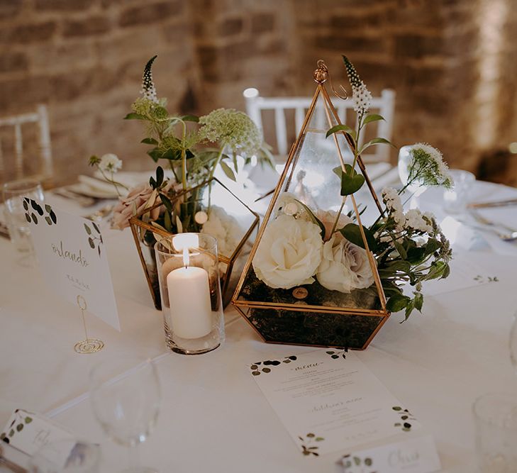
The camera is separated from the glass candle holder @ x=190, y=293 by 117.7 cm.
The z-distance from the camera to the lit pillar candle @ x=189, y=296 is 117.6 cm.
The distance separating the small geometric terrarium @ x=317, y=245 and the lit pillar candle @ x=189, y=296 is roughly 17.3 cm.
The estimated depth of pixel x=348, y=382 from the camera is 113.2 cm.
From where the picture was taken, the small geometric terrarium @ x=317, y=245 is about 113.4 cm away.
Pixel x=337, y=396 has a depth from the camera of 110.9 cm.
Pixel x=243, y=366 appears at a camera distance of 117.1 cm.
